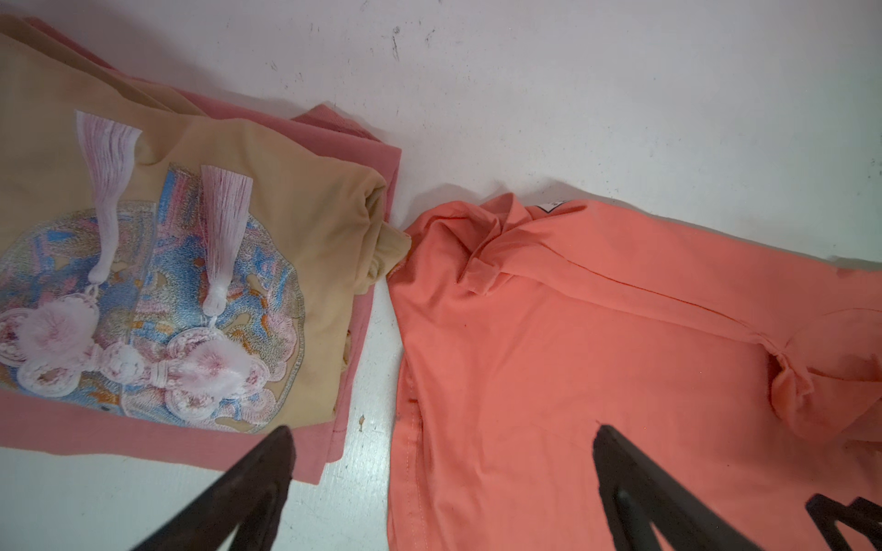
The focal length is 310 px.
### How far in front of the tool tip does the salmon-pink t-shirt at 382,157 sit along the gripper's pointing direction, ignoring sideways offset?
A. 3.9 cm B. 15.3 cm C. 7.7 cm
B.

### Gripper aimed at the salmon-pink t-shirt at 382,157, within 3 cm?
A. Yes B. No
B.

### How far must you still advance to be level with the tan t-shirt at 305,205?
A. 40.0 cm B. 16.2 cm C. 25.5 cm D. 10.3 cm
D.

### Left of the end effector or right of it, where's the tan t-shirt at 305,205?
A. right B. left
B.

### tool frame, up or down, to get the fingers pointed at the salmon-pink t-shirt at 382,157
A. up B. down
A.

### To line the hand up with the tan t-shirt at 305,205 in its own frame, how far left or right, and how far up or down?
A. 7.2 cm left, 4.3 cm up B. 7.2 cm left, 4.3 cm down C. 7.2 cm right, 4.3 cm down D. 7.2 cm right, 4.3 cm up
A.

